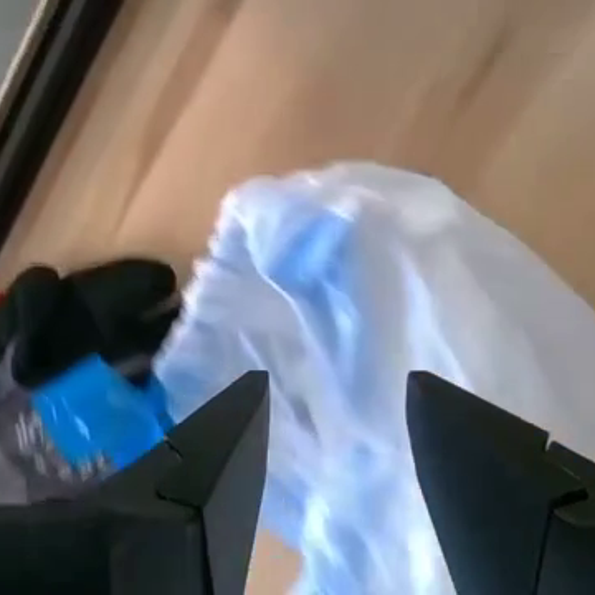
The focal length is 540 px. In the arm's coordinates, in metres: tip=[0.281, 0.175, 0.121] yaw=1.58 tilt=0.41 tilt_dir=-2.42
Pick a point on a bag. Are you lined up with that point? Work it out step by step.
Bag: at (361, 286)
Going straight down, the gripper lands at: (368, 360)
Error right in the image ≈ -0.002 m
Error up in the image ≈ 0.022 m
Image right, in the arm's axes = (cos(yaw), sin(yaw)) = (cos(1.58), sin(1.58)) = (-0.009, 1.000)
Image up, in the arm's axes = (-sin(yaw), cos(yaw)) = (-1.000, -0.009)
Move = error right × image right + error up × image up = -0.002 × (-0.009, 1.000) + 0.022 × (-1.000, -0.009) = (-0.022, -0.002) m
Target = tip + move = (0.281, 0.175) + (-0.022, -0.002) = (0.259, 0.173) m
Distance to move = √((-0.022)² + (-0.002)²) = 0.022 m
Lined up (within 0.02 m)? 0.022 ≥ 0.02, so no
